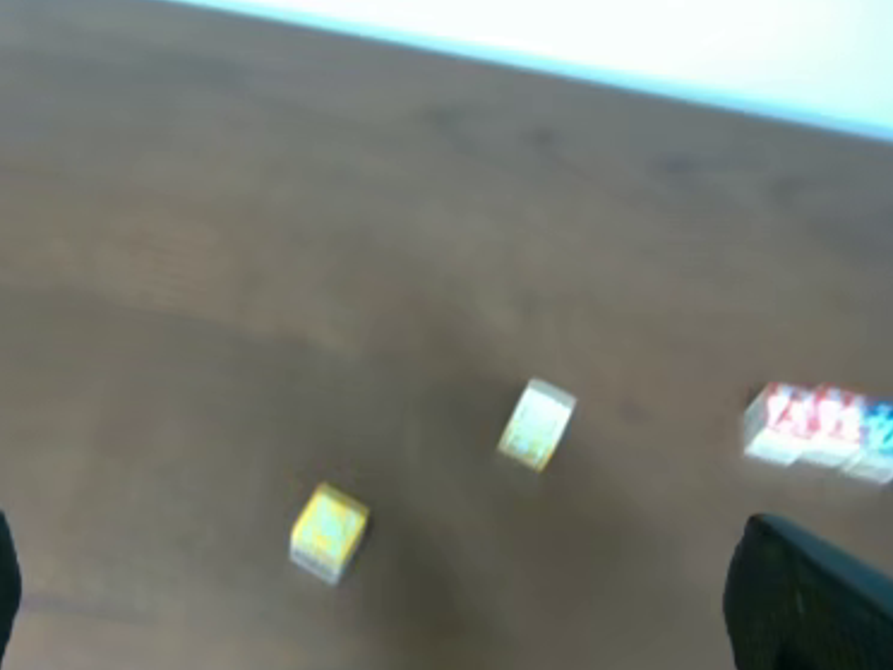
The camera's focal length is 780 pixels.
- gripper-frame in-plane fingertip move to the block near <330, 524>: left by 0.019 m / down by 0.221 m
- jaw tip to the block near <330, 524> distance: 0.324 m
